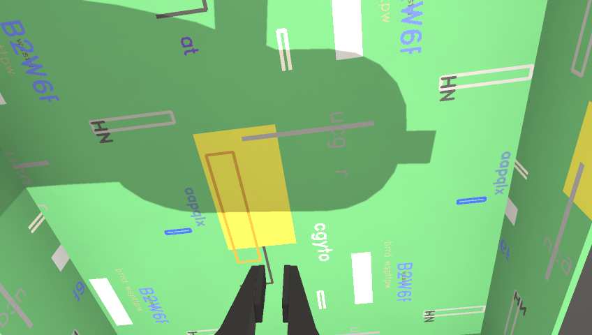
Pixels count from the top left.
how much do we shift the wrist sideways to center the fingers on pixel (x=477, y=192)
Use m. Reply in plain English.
In the left-right direction, pixel (x=477, y=192) is displaced from the claw by 0.097 metres right.
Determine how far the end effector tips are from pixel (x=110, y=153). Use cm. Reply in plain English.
Measured at the fingertips, my distance to pixel (x=110, y=153) is 10.3 centimetres.
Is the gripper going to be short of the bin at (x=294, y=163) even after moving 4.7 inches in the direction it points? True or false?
False
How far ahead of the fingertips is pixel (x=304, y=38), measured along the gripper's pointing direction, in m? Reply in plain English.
Ignoring sideways offset, pixel (x=304, y=38) is ahead of the fingertips along the approach axis by 0.063 metres.
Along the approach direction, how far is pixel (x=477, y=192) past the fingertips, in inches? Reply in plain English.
Ignoring sideways offset, pixel (x=477, y=192) is ahead of the fingertips along the approach axis by 2.7 inches.
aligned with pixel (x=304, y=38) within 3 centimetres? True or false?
False
